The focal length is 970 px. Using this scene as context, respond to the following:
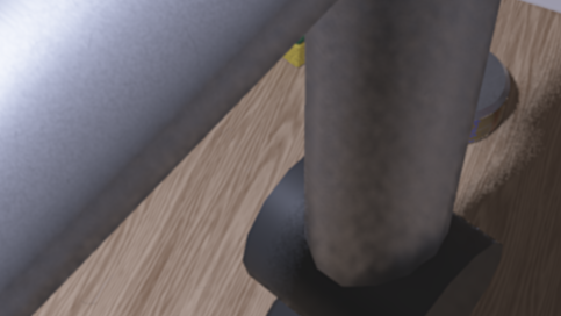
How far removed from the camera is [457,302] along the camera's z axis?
499 mm

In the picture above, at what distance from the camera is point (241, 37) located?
225mm

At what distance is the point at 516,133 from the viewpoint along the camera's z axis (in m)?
0.749

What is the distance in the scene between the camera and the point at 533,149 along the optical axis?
740mm

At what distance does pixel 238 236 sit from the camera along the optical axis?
691 mm

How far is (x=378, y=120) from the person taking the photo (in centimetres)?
37.1

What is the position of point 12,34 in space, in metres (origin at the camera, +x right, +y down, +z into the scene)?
(-0.056, -0.026, 0.201)

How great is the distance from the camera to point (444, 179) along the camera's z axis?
415 millimetres

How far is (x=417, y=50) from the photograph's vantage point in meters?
0.338

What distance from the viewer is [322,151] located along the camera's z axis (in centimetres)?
40.7
